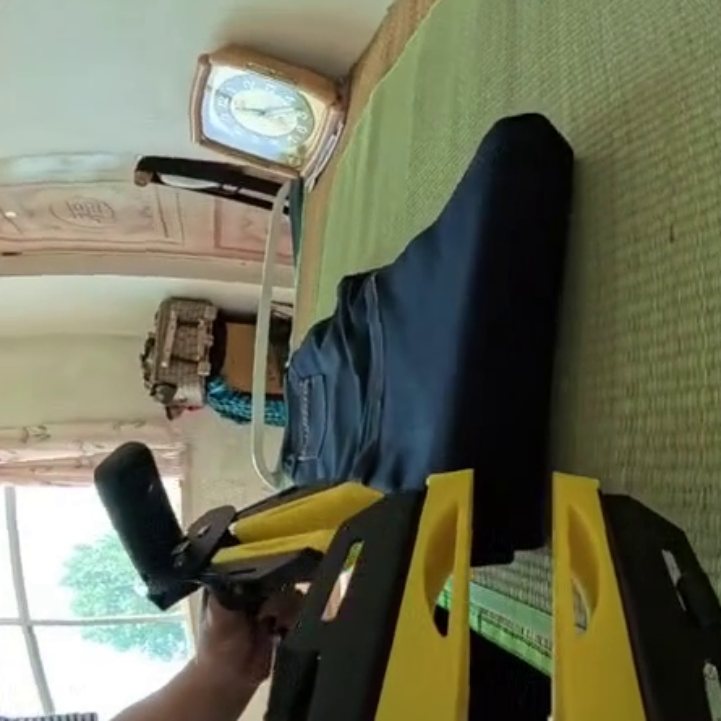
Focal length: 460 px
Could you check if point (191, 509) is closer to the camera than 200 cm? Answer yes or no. No.
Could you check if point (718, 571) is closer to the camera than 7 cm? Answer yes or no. No.
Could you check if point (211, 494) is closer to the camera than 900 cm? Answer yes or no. Yes.
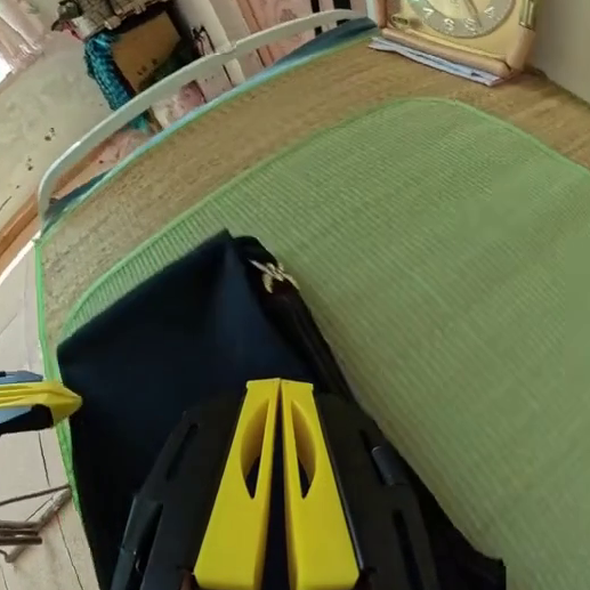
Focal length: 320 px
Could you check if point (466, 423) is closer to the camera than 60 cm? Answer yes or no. Yes.
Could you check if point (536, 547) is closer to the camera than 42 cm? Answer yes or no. Yes.
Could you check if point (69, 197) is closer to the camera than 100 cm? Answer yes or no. Yes.
